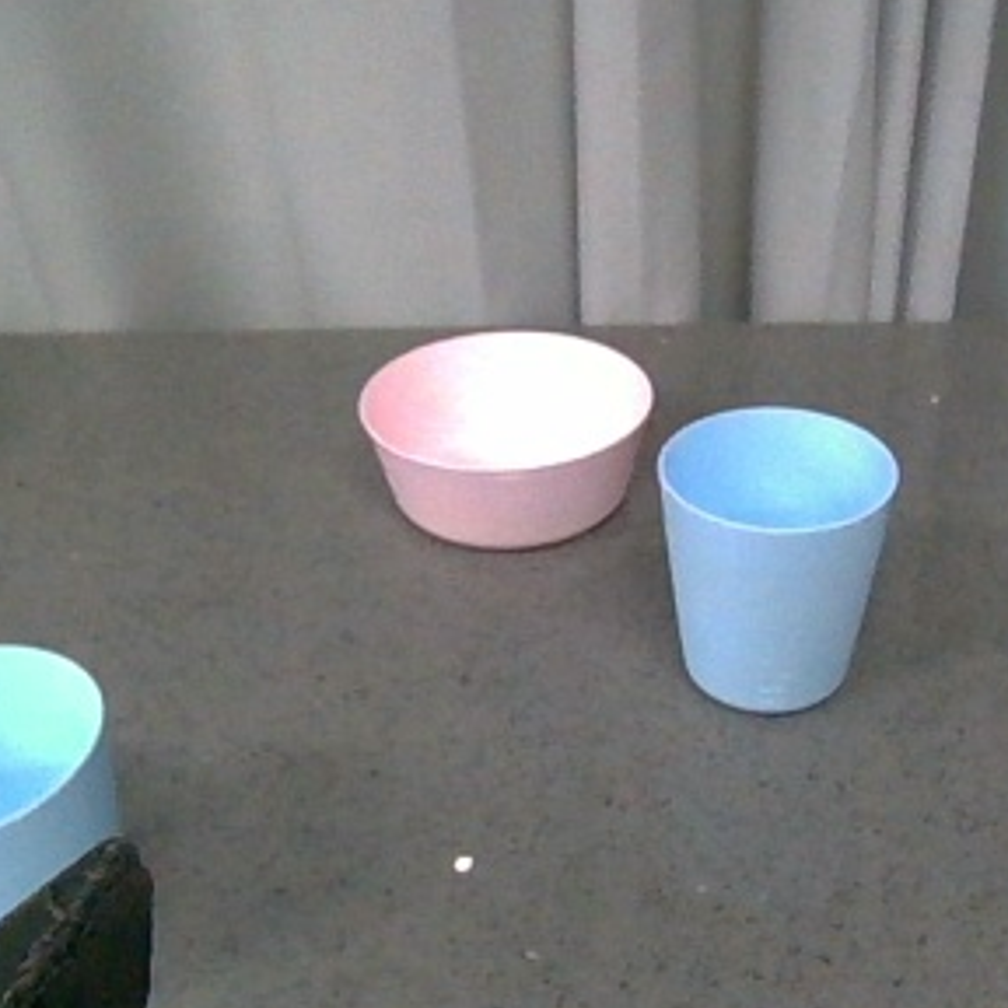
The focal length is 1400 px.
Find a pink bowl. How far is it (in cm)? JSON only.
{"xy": [509, 435], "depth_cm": 62.9}
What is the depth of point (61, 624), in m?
0.522
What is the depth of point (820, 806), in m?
0.436
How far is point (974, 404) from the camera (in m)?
0.669
